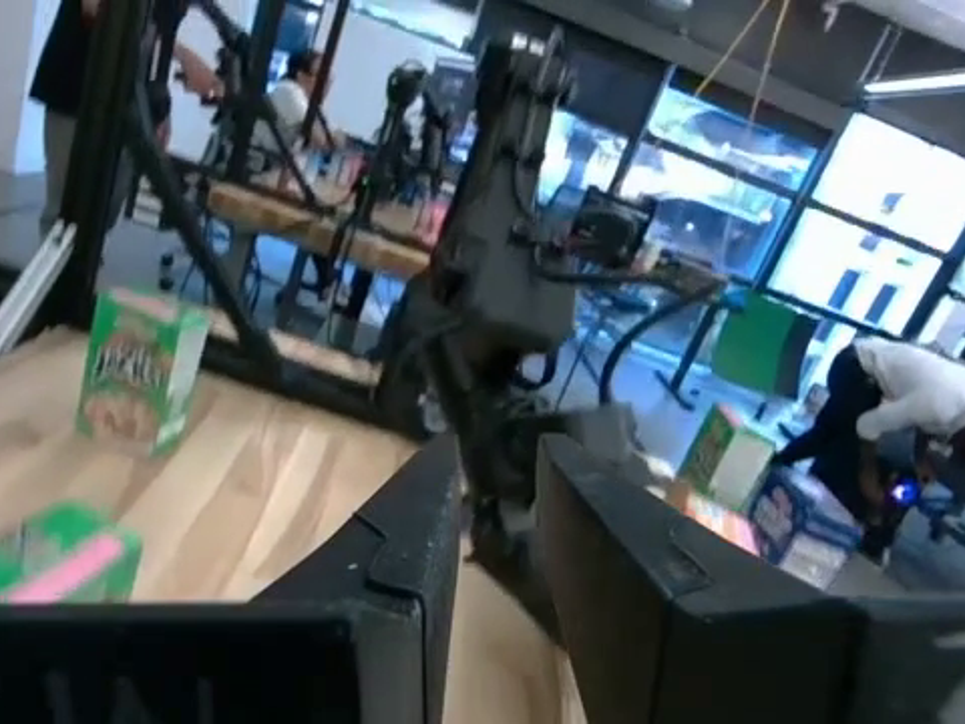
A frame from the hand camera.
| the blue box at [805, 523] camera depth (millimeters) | 462 |
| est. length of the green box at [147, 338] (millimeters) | 126 |
